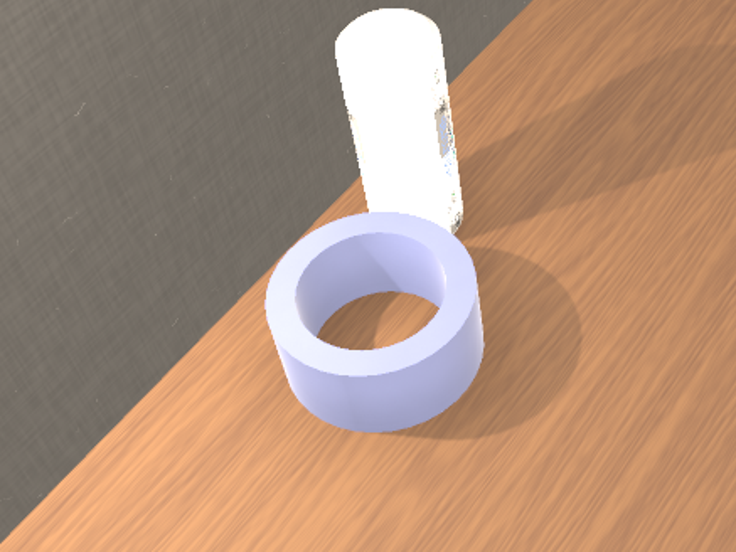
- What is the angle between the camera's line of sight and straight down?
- 42 degrees
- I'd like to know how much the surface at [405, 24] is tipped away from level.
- 0 degrees
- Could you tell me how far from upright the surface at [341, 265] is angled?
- 0 degrees
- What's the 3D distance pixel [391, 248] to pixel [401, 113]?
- 7.5 cm
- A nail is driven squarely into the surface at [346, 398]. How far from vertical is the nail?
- 90 degrees
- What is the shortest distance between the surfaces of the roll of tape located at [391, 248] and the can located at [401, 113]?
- 1.2 cm
